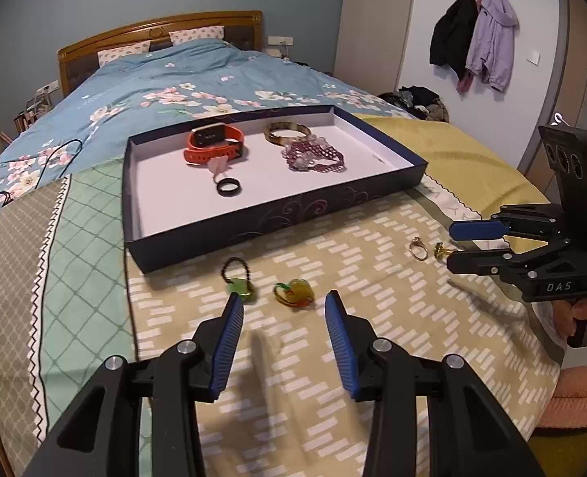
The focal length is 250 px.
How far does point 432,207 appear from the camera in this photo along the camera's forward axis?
0.24 metres

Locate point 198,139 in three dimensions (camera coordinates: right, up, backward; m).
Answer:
(-0.110, 0.115, -0.263)

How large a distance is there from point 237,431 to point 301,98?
907mm

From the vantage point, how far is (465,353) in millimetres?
132

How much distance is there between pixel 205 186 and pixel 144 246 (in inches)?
4.03

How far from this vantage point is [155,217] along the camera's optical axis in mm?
190

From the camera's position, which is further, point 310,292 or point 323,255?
point 323,255

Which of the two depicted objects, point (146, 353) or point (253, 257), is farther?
point (253, 257)

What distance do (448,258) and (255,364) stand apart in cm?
15.2

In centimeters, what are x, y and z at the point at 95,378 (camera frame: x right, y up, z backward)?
(-6.0, -4.4, -5.0)

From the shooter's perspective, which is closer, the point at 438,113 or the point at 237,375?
the point at 237,375

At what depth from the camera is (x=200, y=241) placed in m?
0.16

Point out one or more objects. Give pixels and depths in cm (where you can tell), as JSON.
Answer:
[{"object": "black ring", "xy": [228, 185]}, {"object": "bangle", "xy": [287, 132]}, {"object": "purple bead bracelet", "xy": [314, 159]}, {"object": "blue floral quilt", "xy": [198, 72]}, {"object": "orange watch band", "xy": [215, 142]}, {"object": "dark blue tray", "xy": [280, 224], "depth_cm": 19.1}]

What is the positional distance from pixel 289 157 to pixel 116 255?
188mm

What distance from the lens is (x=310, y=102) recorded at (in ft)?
2.41

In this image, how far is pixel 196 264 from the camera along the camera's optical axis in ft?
0.54

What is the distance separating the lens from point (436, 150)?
35.5 cm

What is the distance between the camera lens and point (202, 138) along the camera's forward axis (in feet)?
0.88
